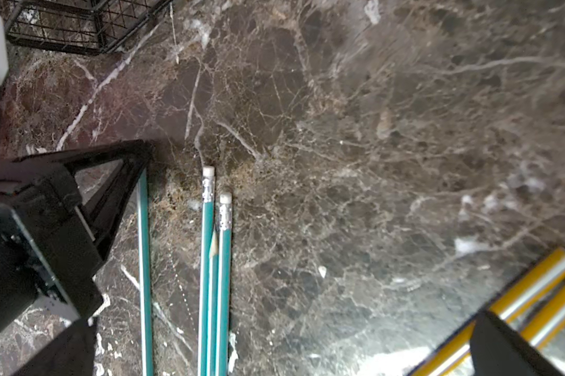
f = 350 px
- From the wrist camera view, how far is the yellow pencils seen at (527,297) from the fingertips, in cm? Digits only.
= 9.9
- How far forward, along the gripper's axis, is the teal pencils seen at (212,314) from the tips of the jaws, in cm? Digits only.
= 8.6
- Say whether the teal pencils seen at (212,314) is left of the gripper.
= Yes
